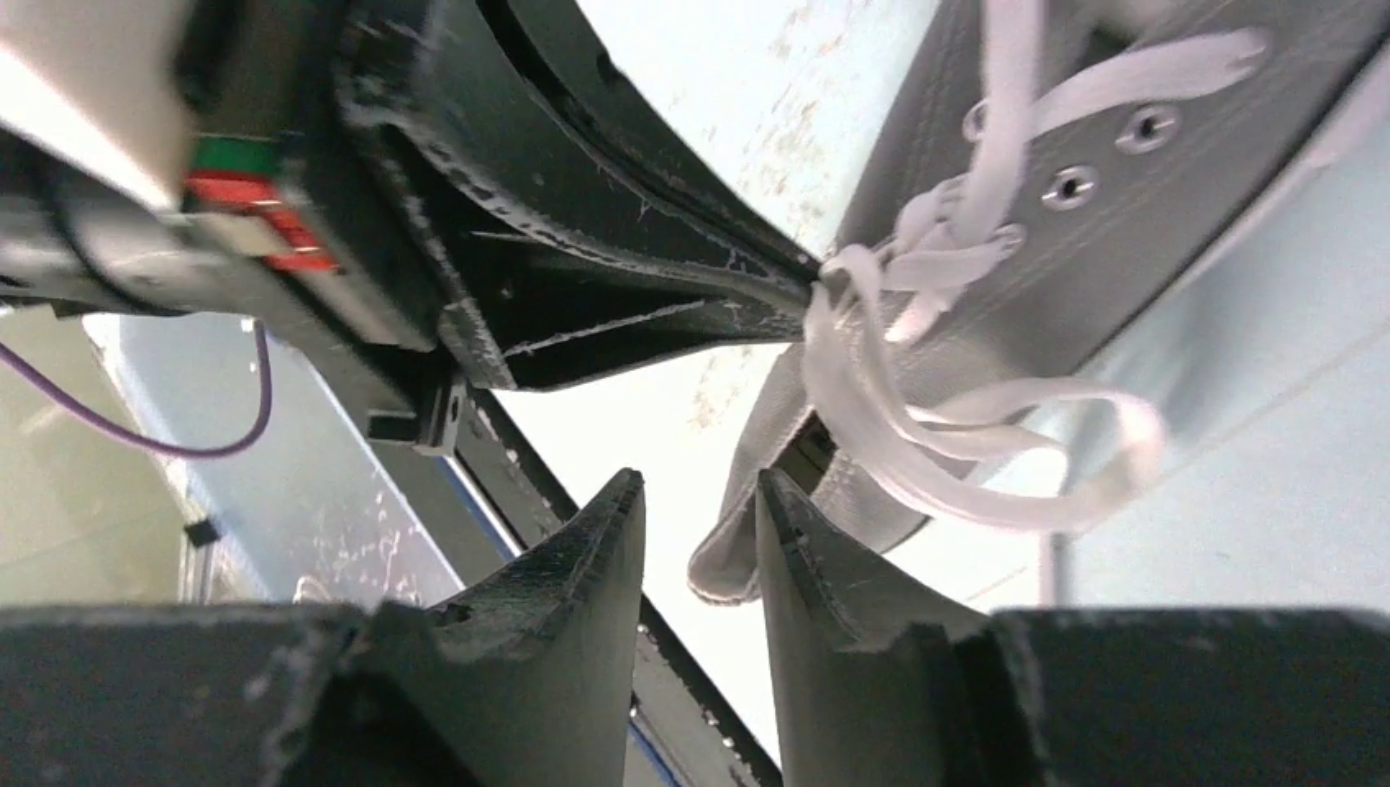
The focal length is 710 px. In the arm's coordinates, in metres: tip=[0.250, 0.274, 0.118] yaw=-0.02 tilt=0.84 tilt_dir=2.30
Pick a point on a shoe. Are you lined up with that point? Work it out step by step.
Shoe: pixel (1107, 127)
Going straight down, the gripper lands at: (819, 411)
Error right in the picture ≈ 0.059 m
Error up in the picture ≈ 0.070 m
Picture right, in the arm's axes = (cos(yaw), sin(yaw)) = (cos(-0.02), sin(-0.02)) = (1.000, -0.020)
Picture up, in the arm's axes = (-sin(yaw), cos(yaw)) = (0.020, 1.000)
Move = error right × picture right + error up × picture up = 0.059 × (1.000, -0.020) + 0.070 × (0.020, 1.000) = (0.060, 0.069) m
Goal = tip + move = (0.250, 0.274) + (0.060, 0.069) = (0.310, 0.343) m
Distance to move = √(0.060² + 0.069²) = 0.091 m
Lined up (within 0.02 m)? 0.091 ≥ 0.02, so no
